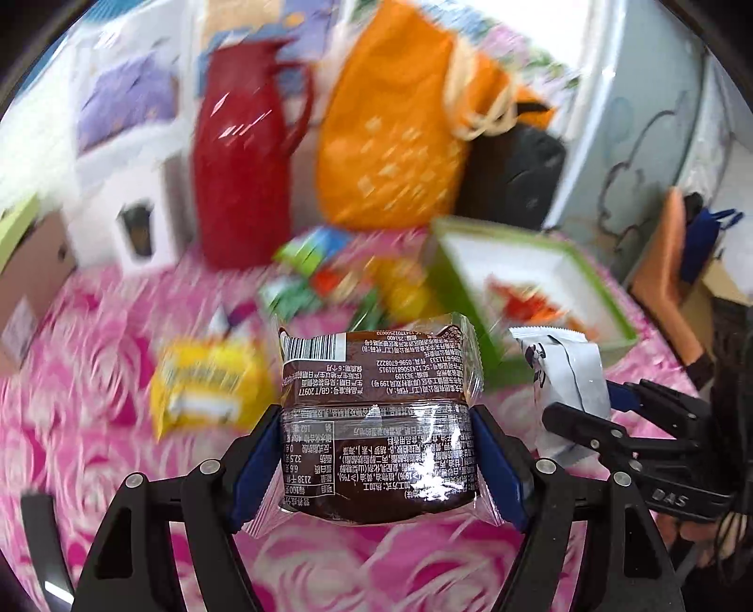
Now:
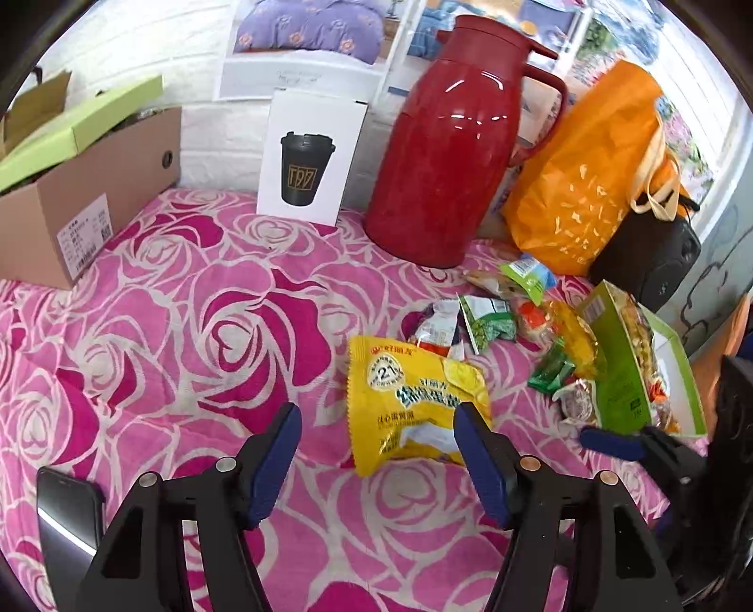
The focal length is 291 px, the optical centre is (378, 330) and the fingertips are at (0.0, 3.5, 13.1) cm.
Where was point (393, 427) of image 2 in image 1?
[164, 406]
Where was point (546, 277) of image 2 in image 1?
[327, 242]
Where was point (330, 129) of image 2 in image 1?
[148, 190]
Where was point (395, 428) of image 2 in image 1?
[165, 406]
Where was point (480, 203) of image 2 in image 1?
[273, 197]
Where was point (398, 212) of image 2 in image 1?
[213, 231]
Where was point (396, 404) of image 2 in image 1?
[167, 389]
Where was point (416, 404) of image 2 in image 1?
[177, 386]
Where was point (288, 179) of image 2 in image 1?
[135, 240]
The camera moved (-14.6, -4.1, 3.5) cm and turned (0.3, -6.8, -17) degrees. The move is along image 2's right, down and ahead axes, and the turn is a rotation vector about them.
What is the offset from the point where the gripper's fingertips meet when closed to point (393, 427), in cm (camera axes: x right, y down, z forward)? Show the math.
Match in image 1: (164, 406)
Lens distortion: too large to triangulate
Depth by eye ≈ 14.3 cm
Right of the camera ≈ 0.8 cm
Down from the camera ≈ 5.0 cm
From the fingertips = (right, down, depth) - fingertips = (0.8, 5.0, 14.3) - (0.0, 3.5, 13.1) = (0.8, 1.5, 1.2) cm
Would closing now pinch that exact spot? maybe
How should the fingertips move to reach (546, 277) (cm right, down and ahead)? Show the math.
Match in image 1: (327, 242)
Lens distortion: too large to triangulate
Depth by eye ≈ 23.4 cm
Right of the camera ≈ 15.6 cm
Down from the camera ≈ -4.9 cm
From the fingertips = (right, down, depth) - fingertips = (15.6, -4.9, 23.4) - (0.0, 3.5, 13.1) = (15.6, -8.4, 10.3) cm
Would closing now pinch that exact spot? no
